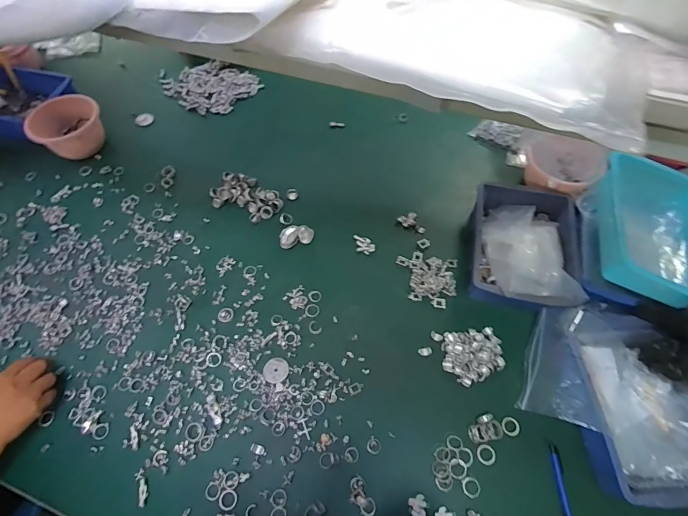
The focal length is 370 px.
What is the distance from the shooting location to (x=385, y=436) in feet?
1.866

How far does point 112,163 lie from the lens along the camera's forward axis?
849 mm

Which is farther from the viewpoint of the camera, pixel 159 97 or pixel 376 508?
pixel 159 97

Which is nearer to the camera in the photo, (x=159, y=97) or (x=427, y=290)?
(x=427, y=290)

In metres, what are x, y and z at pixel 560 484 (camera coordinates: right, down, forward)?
(0.306, 0.320, 0.525)

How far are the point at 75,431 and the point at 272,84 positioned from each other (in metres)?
0.863

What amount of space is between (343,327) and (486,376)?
0.816ft

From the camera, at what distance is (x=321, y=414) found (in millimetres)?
586

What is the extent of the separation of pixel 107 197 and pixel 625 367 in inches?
40.71

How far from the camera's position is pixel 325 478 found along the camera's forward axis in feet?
1.780

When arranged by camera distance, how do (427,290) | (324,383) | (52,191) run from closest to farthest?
(324,383), (427,290), (52,191)

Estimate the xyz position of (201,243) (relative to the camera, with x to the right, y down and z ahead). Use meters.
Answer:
(-0.287, -0.029, 0.749)

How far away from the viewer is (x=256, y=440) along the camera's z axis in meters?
0.566

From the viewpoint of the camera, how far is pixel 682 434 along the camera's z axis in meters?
0.524

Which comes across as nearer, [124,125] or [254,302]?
[254,302]

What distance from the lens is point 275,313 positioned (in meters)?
0.672

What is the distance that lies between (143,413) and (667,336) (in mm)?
801

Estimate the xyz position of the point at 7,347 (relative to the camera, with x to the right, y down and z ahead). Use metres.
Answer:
(-0.576, 0.154, 0.637)

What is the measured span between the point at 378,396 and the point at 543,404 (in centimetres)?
24.6

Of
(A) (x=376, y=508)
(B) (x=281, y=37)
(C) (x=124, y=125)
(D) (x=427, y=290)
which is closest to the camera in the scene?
(B) (x=281, y=37)

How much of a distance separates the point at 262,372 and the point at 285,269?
0.646 feet

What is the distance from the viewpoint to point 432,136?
88.3cm

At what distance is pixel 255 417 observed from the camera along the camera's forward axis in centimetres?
58.4
